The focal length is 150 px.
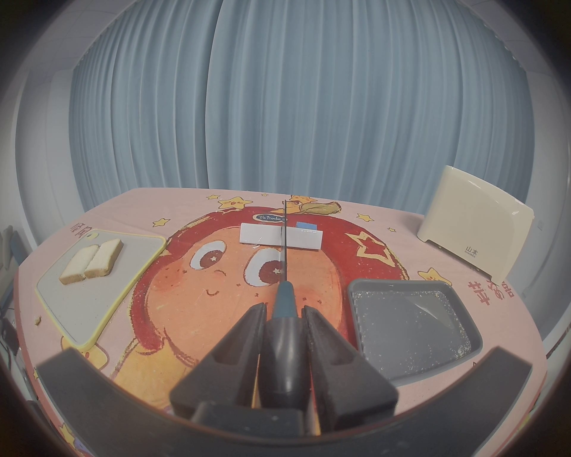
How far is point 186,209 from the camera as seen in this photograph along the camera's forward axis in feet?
1.014

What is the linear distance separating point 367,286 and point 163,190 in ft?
1.992

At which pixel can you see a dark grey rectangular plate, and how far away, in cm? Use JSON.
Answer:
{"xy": [410, 328], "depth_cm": 10.6}

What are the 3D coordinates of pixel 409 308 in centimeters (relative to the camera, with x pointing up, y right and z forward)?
(-8.5, 13.3, 12.7)

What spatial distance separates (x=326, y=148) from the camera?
771 millimetres

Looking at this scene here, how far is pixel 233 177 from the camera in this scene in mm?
925

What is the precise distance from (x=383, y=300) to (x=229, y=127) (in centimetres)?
103.5

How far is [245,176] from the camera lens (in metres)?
0.916

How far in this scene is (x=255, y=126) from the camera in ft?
2.581

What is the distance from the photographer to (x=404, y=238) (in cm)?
25.9

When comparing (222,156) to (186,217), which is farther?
(222,156)

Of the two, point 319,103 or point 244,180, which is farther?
point 244,180

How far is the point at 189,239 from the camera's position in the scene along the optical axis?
21.5 cm

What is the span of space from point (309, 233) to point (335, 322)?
0.374ft

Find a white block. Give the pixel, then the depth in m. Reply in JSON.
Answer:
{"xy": [276, 236], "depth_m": 0.213}

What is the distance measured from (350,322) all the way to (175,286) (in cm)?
18.1

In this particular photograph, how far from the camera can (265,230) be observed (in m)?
0.214

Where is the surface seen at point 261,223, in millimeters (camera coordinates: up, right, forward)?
(9, -43, 273)

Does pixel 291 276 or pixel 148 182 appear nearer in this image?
pixel 291 276
